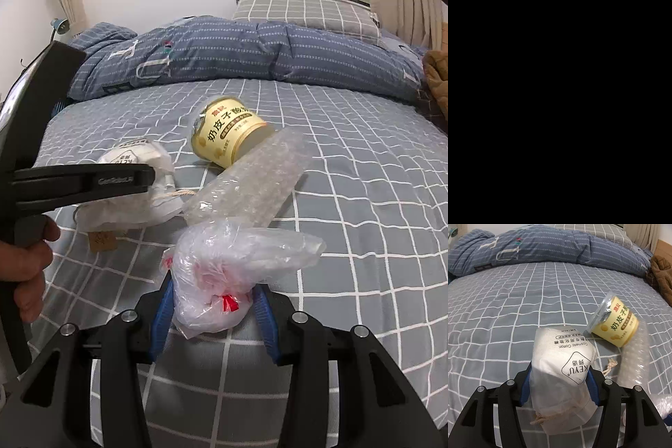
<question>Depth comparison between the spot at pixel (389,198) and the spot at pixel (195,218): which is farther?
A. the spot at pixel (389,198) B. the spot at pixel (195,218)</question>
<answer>A</answer>
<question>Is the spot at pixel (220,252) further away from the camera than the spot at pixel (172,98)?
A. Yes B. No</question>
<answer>B</answer>
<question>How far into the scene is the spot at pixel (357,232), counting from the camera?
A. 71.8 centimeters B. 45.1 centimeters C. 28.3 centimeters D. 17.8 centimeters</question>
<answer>D</answer>
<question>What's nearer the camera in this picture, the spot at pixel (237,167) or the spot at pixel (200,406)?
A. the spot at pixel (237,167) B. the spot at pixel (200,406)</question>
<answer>B</answer>
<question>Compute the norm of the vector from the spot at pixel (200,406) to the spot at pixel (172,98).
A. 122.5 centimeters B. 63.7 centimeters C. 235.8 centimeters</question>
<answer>B</answer>
